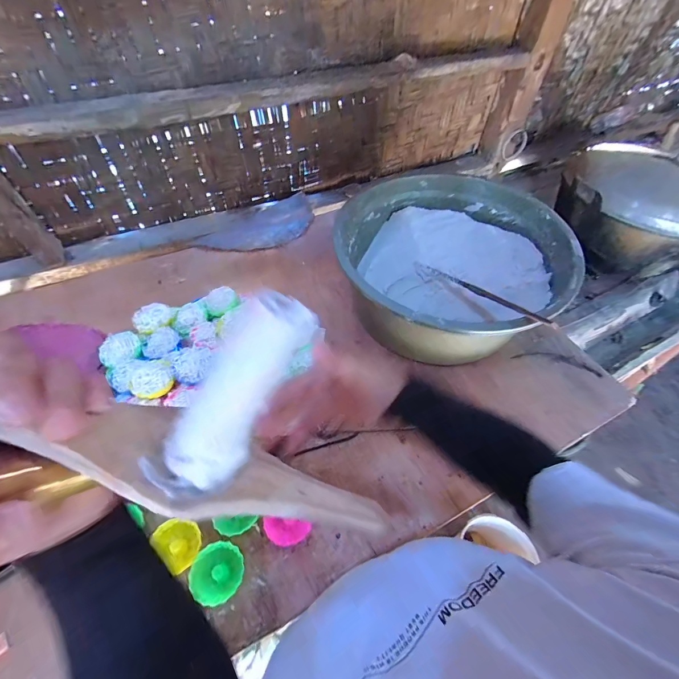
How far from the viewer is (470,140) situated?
1.068 metres

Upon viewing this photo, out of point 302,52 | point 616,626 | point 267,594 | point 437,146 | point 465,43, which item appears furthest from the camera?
point 437,146

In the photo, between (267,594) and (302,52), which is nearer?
(267,594)

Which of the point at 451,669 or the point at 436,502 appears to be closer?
the point at 451,669

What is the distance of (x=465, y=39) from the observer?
81.1cm

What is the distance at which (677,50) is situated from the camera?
1.061 metres

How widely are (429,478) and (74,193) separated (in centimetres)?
94.7

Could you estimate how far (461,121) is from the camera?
100.3 centimetres

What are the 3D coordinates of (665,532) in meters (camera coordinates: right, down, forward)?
(0.207, 0.123, 0.211)

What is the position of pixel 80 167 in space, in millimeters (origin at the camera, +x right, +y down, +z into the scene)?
(-568, -378, 729)

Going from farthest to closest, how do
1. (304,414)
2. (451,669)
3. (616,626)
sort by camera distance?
1. (304,414)
2. (451,669)
3. (616,626)

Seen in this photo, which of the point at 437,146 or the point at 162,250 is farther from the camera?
the point at 437,146

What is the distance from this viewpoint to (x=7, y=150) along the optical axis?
0.660m

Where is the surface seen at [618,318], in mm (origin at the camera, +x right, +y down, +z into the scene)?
(757, -56, 901)

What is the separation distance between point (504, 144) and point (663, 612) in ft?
3.956

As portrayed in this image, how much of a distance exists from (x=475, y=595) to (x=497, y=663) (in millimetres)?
44

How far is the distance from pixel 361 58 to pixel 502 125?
48.7cm

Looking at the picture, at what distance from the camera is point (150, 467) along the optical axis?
6.58 inches

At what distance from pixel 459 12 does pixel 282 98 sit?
1.567 feet

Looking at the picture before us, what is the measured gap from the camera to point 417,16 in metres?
0.759

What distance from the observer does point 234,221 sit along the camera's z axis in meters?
0.870

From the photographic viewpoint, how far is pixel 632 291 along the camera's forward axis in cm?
89.7

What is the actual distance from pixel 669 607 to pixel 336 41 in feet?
3.276
